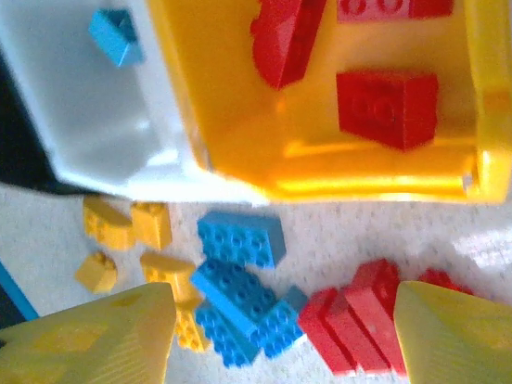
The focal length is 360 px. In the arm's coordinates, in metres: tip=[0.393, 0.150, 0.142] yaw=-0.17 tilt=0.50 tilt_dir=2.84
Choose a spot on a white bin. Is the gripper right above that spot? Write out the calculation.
White bin: at (64, 116)
Where the gripper would land: (376, 173)
Offset right in the picture ≈ -0.188 m
Offset up in the picture ≈ 0.011 m
Picture right, in the arm's axes = (cos(yaw), sin(yaw)) = (cos(-0.17), sin(-0.17)) = (0.986, -0.169)
Picture up, in the arm's axes = (-sin(yaw), cos(yaw)) = (0.169, 0.986)
Move = offset right × picture right + offset up × picture up = -0.188 × (0.986, -0.169) + 0.011 × (0.169, 0.986) = (-0.184, 0.043) m
New position = tip + move = (0.393, 0.150) + (-0.184, 0.043) = (0.209, 0.193) m
Length of the move = √((-0.184)² + 0.043²) = 0.189 m
Lined up (within 0.02 m)? 0.189 ≥ 0.02, so no
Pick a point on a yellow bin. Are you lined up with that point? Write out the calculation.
Yellow bin: at (212, 50)
Where the gripper would land: (376, 173)
Offset right in the picture ≈ -0.074 m
Offset up in the picture ≈ 0.053 m
Picture right, in the arm's axes = (cos(yaw), sin(yaw)) = (cos(-0.17), sin(-0.17)) = (0.986, -0.169)
Picture up, in the arm's axes = (-sin(yaw), cos(yaw)) = (0.169, 0.986)
Move = offset right × picture right + offset up × picture up = -0.074 × (0.986, -0.169) + 0.053 × (0.169, 0.986) = (-0.064, 0.065) m
New position = tip + move = (0.393, 0.150) + (-0.064, 0.065) = (0.329, 0.215) m
Length of the move = √((-0.064)² + 0.065²) = 0.091 m
Lined up (within 0.02 m)? 0.091 ≥ 0.02, so no
